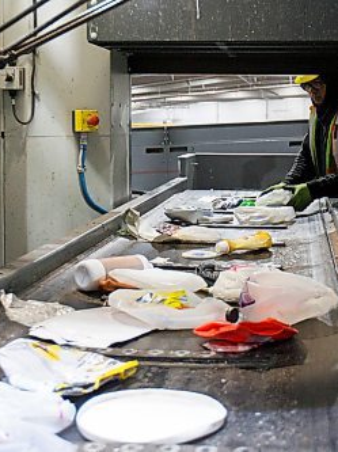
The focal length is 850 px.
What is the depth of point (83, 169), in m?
3.627
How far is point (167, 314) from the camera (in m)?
1.768
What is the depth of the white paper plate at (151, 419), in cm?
121.0
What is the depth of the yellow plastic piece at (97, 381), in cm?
137.0
